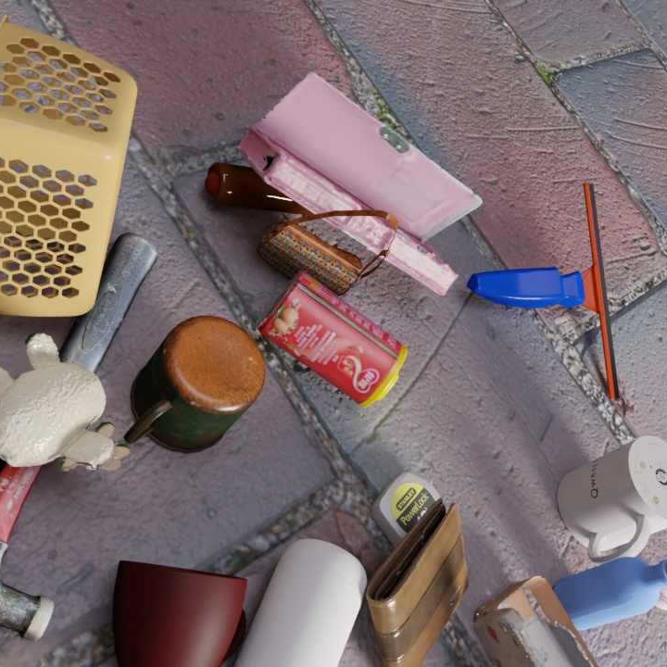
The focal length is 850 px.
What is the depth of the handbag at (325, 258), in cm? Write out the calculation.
Edge pixels: (258, 252), (388, 252)
Actual size ≈ 11.1 cm
Size in the image = 388 - 258 = 130 px
Distance from the camera = focal length · actual size / size in the image = 850 · 11.1 / 130 = 72.6 cm
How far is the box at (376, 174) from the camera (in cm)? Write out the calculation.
Edge pixels: (250, 126), (456, 277)
Actual size ≈ 23.6 cm
Size in the image = √((456 - 250)² + (277 - 126)²) = 255 px
Distance from the camera = focal length · actual size / size in the image = 850 · 23.6 / 255 = 78.7 cm
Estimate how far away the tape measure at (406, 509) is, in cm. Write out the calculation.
Edge pixels: (430, 482), (383, 533)
Actual size ≈ 6.0 cm
Size in the image = √((430 - 383)² + (533 - 482)²) = 69 px
Distance from the camera = focal length · actual size / size in the image = 850 · 6.0 / 69 = 73.9 cm
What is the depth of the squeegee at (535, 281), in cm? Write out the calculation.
Edge pixels: (585, 184), (616, 400)
Actual size ≈ 23.9 cm
Size in the image = √((616 - 585)² + (400 - 184)²) = 218 px
Distance from the camera = focal length · actual size / size in the image = 850 · 23.9 / 218 = 93.2 cm
